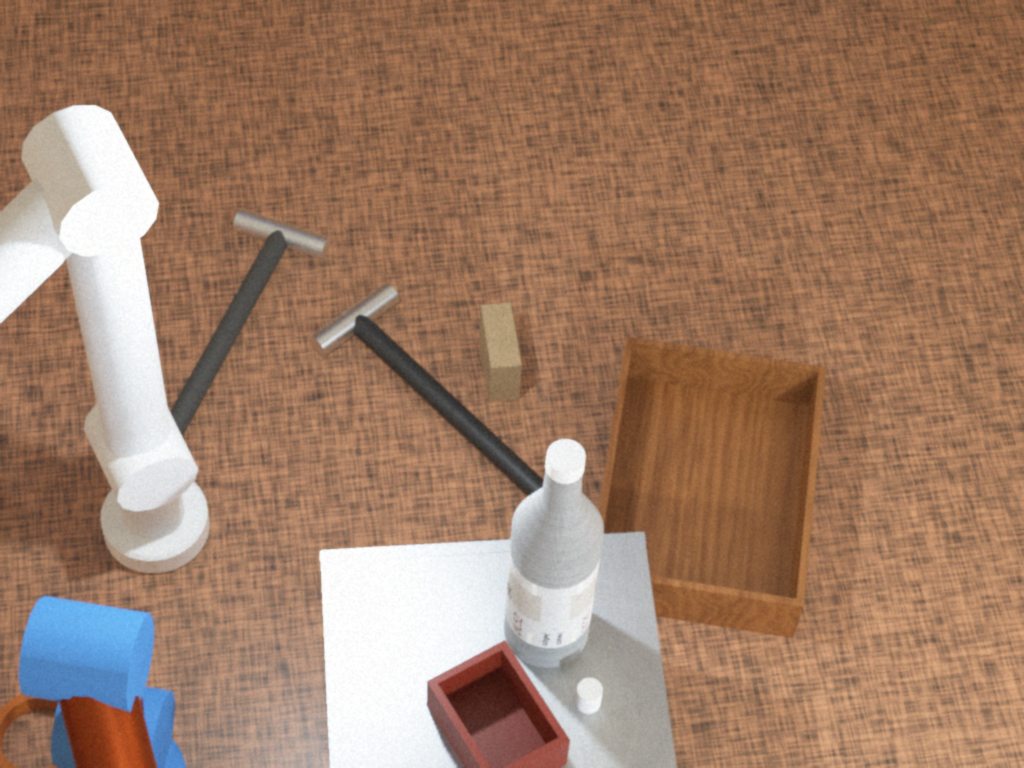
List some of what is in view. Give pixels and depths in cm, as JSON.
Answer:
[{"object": "bin", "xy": [717, 480], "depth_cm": 228.4}, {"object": "hammer", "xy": [421, 381], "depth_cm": 231.3}]

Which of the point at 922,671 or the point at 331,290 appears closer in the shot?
the point at 922,671

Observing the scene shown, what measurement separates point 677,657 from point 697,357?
1.099ft

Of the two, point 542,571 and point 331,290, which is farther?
point 331,290

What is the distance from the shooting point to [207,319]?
237.6 cm

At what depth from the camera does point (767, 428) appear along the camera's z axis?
2.32 meters

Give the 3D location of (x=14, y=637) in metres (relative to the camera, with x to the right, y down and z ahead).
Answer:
(-0.505, 0.257, 2.154)

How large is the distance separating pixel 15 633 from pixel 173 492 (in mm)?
232

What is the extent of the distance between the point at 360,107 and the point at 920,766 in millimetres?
1024

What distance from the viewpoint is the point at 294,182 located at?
2487 millimetres

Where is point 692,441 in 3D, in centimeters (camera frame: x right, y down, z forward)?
(19.6, 6.3, 231.0)

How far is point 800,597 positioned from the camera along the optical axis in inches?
84.00

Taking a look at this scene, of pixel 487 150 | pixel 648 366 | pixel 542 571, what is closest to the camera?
pixel 542 571

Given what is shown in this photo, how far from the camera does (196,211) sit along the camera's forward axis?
2.46 meters

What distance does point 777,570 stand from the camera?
2227mm

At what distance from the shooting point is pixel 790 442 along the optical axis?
2.31 metres

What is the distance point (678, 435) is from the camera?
231.3 centimetres

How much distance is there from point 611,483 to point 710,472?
0.11 metres
